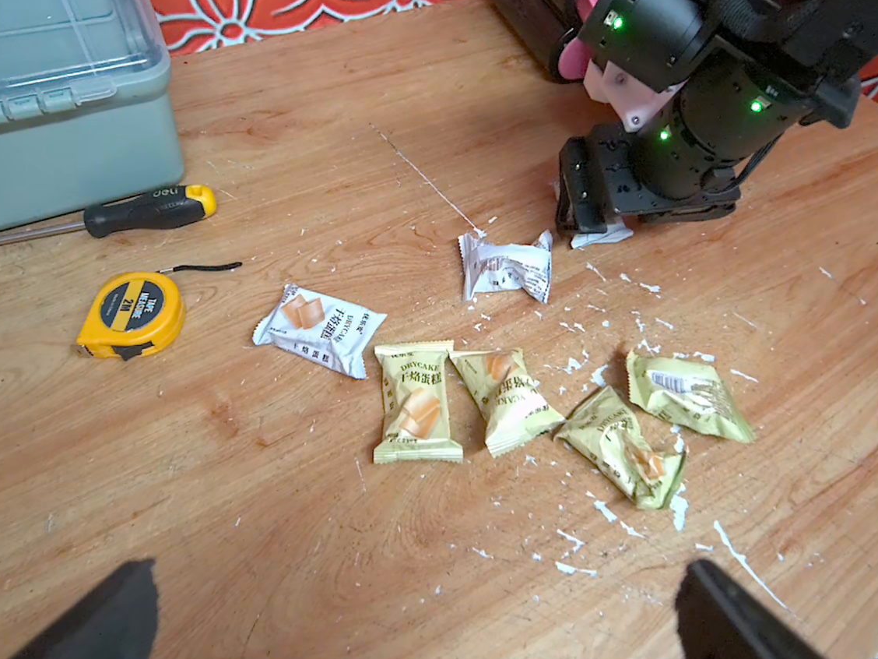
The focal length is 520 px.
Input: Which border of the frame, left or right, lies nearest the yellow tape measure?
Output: left
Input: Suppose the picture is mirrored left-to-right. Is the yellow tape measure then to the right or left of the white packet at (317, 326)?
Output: right
